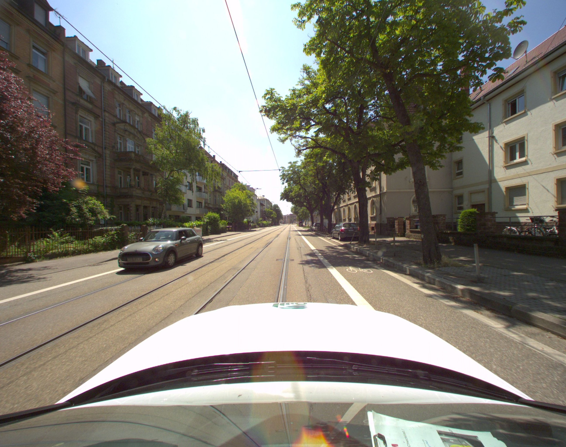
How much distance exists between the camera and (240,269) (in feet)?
24.0

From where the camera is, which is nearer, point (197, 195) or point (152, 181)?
point (152, 181)

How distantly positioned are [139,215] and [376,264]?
23.4m

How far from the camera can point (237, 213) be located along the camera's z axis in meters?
45.3

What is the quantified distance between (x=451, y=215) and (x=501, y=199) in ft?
14.4

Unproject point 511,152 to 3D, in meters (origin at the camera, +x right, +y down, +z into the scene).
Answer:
(15.39, -4.71, 14.55)

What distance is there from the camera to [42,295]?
5.04m

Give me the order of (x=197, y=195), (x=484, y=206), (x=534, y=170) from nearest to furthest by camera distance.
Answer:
(x=534, y=170) → (x=484, y=206) → (x=197, y=195)

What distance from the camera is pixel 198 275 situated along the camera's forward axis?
20.8ft

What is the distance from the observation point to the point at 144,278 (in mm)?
6246

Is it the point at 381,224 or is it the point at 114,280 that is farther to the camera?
the point at 381,224

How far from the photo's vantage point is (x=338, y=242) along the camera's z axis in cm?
1609

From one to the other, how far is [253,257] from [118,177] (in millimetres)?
20416

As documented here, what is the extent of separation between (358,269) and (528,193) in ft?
47.3

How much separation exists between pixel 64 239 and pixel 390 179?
2301 cm

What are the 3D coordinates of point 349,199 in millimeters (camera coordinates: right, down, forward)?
(9241, -3356, 31488)

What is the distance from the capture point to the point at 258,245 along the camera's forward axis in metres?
14.4

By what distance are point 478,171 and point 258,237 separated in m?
19.8

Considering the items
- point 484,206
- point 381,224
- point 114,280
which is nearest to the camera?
point 114,280

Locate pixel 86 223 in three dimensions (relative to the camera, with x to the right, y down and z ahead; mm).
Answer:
(-12858, 91, 13597)

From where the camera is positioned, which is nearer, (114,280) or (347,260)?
(114,280)

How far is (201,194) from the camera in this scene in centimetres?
3841

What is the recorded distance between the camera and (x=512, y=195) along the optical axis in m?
14.2
